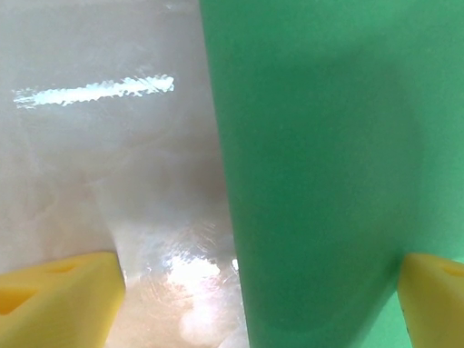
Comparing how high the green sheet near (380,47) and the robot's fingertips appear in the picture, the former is higher.
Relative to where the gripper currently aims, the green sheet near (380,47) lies 2.6 centimetres right and 5.6 centimetres up.
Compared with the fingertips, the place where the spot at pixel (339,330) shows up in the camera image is lower.
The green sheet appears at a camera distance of 7.6 centimetres.
